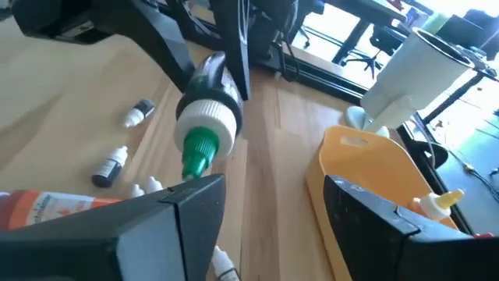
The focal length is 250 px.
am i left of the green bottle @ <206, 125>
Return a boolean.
False
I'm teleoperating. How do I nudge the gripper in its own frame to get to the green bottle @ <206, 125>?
3.1 cm to the left, 2.4 cm up and 0.8 cm forward
